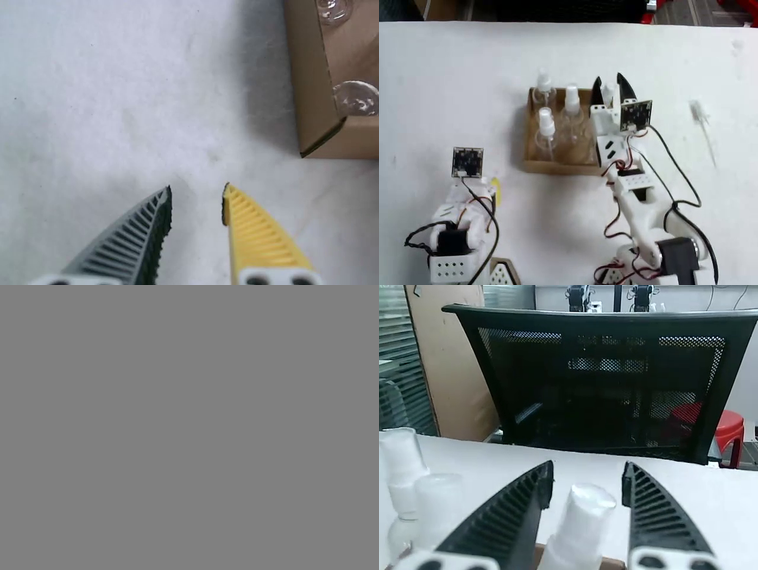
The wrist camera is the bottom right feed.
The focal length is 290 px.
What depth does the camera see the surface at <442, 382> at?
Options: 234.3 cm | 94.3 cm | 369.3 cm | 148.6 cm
94.3 cm
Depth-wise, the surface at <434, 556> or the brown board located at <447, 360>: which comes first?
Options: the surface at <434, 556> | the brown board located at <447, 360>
the surface at <434, 556>
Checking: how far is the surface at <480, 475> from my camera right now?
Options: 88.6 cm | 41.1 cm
41.1 cm
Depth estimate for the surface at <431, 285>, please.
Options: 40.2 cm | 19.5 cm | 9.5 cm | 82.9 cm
82.9 cm
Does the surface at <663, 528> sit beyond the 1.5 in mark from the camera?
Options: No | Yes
Yes
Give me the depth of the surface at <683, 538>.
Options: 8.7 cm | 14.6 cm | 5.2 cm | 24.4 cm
8.7 cm
